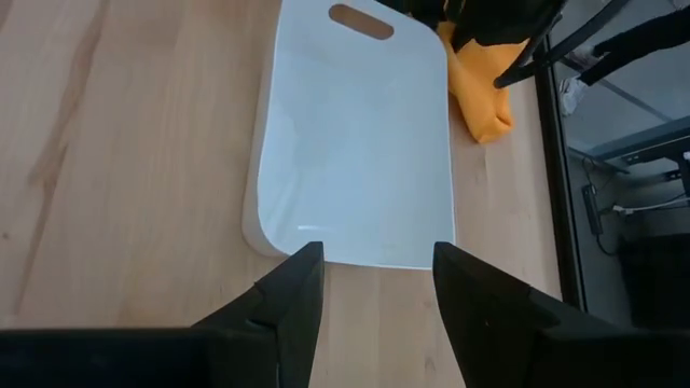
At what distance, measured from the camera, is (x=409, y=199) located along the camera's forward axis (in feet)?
0.97

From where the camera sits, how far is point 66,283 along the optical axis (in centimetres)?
20.3

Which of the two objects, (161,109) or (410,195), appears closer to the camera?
(161,109)

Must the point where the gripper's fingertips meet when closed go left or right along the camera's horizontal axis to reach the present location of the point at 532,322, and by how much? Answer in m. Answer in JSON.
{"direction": "right", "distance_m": 0.022}

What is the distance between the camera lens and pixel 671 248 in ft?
6.12

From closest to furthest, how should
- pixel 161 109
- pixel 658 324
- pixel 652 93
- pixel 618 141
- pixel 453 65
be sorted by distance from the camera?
pixel 161 109 → pixel 453 65 → pixel 658 324 → pixel 618 141 → pixel 652 93

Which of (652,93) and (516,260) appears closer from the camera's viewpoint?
(516,260)

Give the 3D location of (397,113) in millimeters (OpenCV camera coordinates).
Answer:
(47, -78, 332)

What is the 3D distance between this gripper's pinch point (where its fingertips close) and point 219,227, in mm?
174

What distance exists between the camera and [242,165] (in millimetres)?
267

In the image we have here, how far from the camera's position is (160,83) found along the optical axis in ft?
0.83

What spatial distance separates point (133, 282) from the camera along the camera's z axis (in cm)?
21.8

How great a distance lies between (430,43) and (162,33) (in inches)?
8.29

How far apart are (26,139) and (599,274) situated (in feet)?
7.74

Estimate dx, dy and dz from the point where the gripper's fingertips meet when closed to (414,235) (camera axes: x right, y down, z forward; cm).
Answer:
(4.2, 1.2, 16.6)

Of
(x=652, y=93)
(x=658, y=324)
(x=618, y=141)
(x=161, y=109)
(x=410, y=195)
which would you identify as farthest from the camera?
(x=652, y=93)

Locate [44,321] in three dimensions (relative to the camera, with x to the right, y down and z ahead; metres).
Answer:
(-0.170, 0.071, 0.195)

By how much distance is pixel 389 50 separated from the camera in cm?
30.9

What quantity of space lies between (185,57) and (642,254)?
2.51 metres

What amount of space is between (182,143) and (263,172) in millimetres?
86

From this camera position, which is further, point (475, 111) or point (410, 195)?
point (475, 111)

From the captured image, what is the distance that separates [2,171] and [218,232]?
0.408 ft

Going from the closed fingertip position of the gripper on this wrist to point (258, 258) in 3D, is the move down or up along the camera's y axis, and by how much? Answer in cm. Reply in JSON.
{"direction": "down", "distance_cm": 2.7}

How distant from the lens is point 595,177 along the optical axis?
6.955ft

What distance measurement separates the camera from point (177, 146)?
248 mm

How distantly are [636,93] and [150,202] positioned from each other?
3.53 m

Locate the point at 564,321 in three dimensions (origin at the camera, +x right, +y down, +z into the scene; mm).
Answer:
(38, 22, 61)
